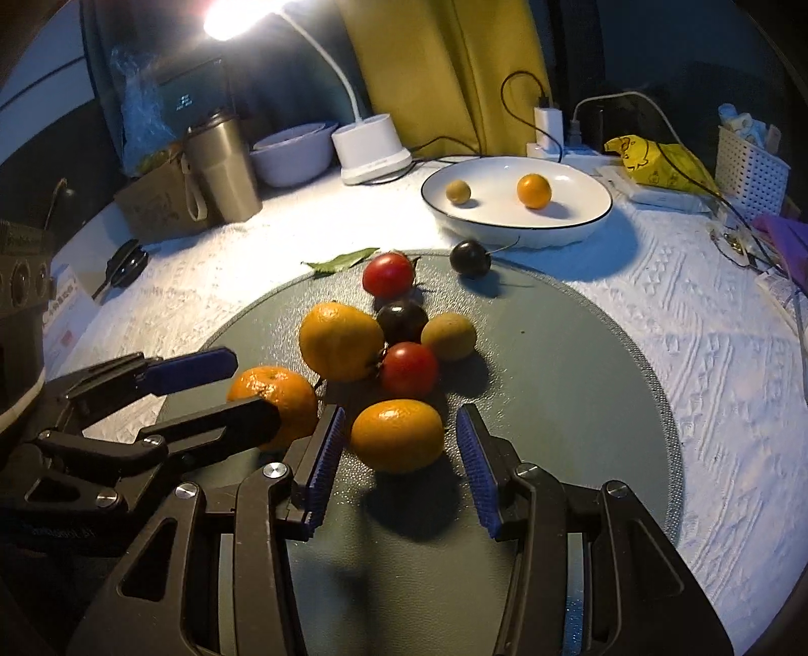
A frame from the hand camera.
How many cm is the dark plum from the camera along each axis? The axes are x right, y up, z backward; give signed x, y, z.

4.4, 4.5, -19.1

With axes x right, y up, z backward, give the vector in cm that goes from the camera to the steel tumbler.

-23.1, 21.2, -31.6

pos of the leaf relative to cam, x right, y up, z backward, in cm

-5.1, 5.6, -25.2

